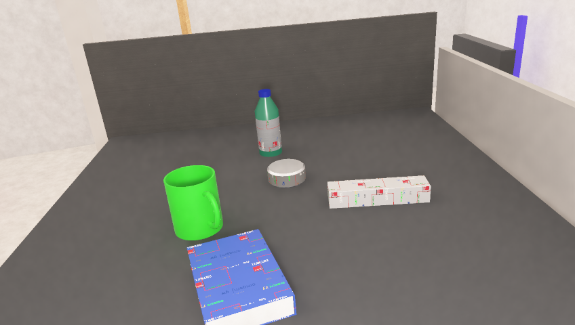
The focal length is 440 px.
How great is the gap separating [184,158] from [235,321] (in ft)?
2.121

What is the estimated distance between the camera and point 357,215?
0.824m

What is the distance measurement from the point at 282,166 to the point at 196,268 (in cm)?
36.4

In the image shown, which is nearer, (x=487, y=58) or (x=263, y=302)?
(x=263, y=302)

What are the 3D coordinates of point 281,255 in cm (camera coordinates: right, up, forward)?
(-1.1, -15.6, 73.0)

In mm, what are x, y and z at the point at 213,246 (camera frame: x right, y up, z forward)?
(-120, -136, 709)

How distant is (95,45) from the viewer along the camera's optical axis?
1.233m

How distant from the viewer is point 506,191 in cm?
86.2

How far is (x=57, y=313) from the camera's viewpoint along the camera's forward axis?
646 mm

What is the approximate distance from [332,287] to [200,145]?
2.278ft

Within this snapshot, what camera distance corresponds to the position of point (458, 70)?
1.195 metres

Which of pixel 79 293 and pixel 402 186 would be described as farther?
pixel 402 186

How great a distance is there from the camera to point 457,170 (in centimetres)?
95.8

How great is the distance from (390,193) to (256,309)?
14.84 inches

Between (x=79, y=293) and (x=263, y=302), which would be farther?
(x=79, y=293)

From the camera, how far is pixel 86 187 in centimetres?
103.0

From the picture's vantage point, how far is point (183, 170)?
827 millimetres
